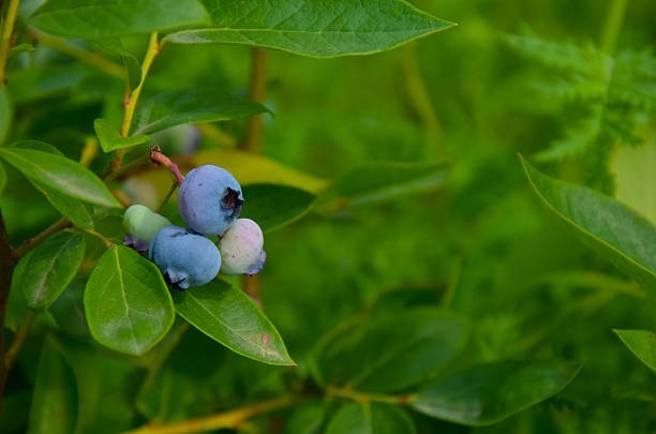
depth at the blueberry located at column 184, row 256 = 18 centimeters.
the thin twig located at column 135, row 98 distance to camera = 20 centimeters.
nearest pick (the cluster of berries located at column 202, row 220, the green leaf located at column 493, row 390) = The cluster of berries.
